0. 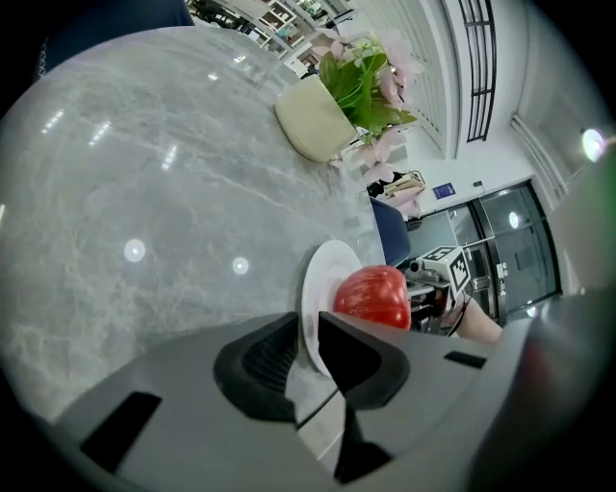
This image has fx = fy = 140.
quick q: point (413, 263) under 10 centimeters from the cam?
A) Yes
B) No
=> B
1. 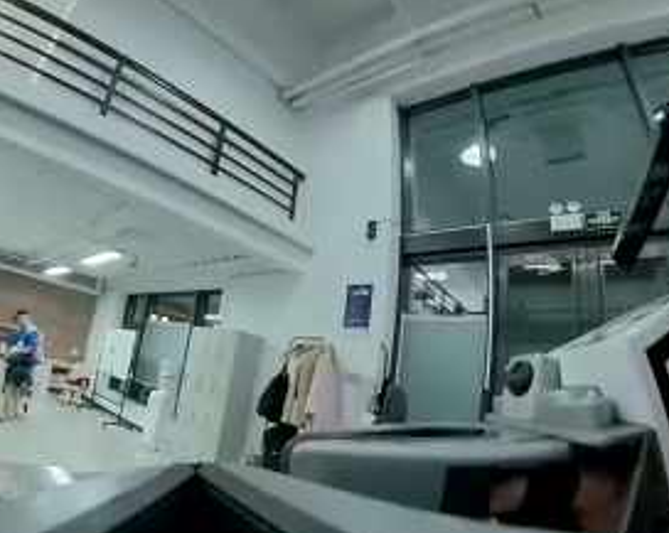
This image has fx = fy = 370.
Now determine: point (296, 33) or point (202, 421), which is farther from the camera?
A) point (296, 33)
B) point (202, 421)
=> A
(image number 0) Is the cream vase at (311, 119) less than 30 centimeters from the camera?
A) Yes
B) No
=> A
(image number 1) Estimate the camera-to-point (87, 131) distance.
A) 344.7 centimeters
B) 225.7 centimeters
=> B
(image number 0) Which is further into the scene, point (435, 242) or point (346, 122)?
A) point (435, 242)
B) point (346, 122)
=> A
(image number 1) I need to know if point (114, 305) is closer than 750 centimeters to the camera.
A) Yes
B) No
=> A
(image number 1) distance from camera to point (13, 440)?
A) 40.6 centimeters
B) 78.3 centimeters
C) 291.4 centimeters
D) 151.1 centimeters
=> C
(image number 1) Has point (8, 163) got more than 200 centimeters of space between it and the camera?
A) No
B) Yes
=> B
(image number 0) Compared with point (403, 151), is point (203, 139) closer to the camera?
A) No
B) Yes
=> B
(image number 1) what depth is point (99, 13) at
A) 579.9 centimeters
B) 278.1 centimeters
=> B
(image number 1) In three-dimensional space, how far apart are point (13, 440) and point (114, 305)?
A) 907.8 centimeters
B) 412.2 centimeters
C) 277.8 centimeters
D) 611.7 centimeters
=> C
